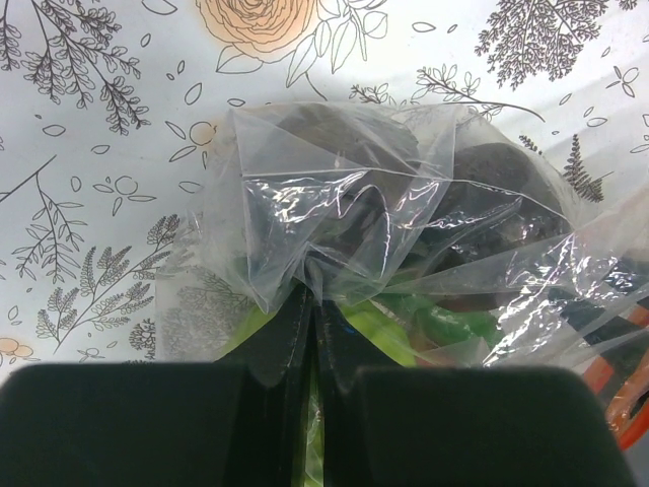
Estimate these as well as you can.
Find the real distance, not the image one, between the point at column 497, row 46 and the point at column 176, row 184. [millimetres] Approximately 135 mm.
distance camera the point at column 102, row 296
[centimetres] Roughly 18 cm.
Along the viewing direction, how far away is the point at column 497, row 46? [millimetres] Approximately 150 mm.
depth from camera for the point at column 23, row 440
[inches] Looks like 1 in.
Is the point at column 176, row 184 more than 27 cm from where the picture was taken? no
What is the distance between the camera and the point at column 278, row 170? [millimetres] 130 mm or so.
